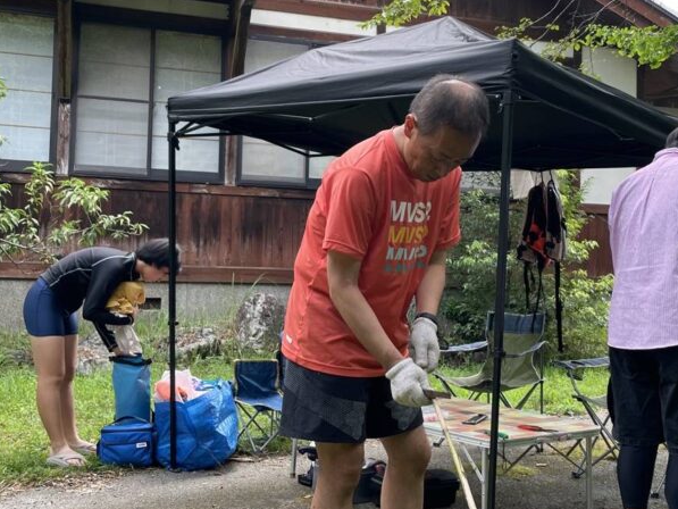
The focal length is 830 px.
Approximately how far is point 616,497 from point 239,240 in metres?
5.97

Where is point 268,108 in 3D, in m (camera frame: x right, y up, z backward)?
(-0.36, 0.76, -4.33)

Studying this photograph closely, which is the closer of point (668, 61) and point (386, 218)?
point (386, 218)

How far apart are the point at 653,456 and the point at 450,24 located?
91.4 inches

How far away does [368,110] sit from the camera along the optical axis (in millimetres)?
5218

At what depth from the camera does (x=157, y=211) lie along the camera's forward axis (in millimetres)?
9464

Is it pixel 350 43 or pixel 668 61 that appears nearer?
pixel 350 43

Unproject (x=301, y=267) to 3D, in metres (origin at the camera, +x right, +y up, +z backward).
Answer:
(-0.12, -0.04, -2.59)

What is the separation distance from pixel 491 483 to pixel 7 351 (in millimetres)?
6440

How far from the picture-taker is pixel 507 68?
3423mm

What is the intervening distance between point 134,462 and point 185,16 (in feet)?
20.2

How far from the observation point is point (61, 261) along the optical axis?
16.1ft

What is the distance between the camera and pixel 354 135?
5.78 meters

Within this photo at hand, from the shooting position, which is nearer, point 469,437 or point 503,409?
point 469,437

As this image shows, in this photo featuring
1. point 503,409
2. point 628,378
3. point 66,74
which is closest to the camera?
point 628,378

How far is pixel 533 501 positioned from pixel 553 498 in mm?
152

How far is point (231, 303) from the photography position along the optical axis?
958 cm

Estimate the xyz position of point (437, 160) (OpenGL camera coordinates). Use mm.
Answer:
(290, 274, -2411)

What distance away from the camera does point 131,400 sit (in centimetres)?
514

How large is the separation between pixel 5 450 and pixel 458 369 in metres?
4.72

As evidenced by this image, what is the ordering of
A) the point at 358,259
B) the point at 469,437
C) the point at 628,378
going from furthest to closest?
the point at 469,437 > the point at 628,378 > the point at 358,259

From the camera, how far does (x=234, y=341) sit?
904cm

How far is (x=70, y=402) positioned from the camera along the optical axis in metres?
5.15
